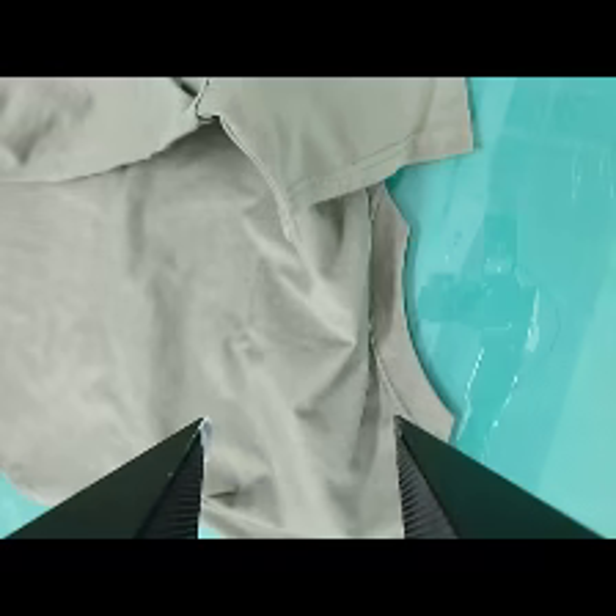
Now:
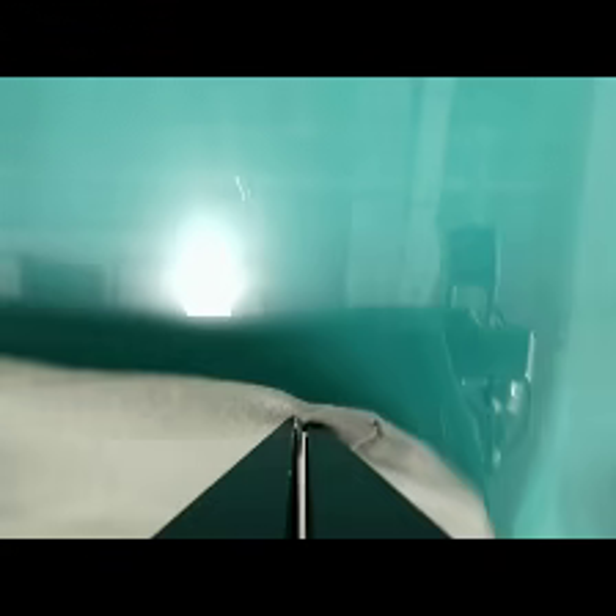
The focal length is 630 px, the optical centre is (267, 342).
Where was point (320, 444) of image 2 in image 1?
on the gripper
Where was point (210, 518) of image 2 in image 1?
on the gripper
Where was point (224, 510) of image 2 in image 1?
on the gripper
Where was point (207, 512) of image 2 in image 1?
on the gripper
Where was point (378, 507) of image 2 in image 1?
on the gripper
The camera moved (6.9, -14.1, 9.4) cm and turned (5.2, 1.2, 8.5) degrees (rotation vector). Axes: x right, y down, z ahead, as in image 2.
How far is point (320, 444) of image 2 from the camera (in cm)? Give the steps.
Same point in image 1: it moves with the camera, so can't triangulate
Depth ≈ 14.8 cm
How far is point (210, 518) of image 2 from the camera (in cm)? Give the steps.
Same point in image 1: it moves with the camera, so can't triangulate
Depth ≈ 11.1 cm
